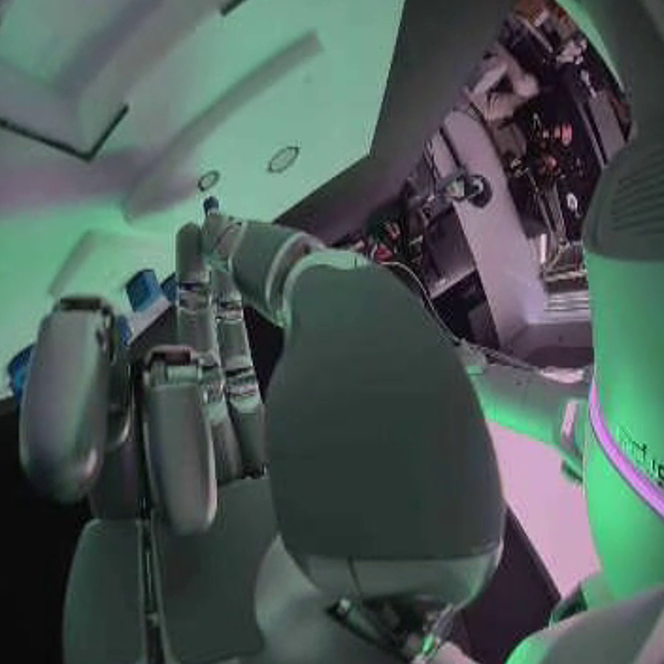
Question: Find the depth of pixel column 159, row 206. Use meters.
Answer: The depth is 0.103 meters.

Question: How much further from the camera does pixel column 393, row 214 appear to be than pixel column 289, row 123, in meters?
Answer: Just about 0.481 meters.

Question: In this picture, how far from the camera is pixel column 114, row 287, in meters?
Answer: It's 0.128 meters away.

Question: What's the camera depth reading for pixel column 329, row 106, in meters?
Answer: Close to 0.129 meters.

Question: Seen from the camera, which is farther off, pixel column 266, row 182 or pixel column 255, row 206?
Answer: Pixel column 255, row 206 is the farther one.

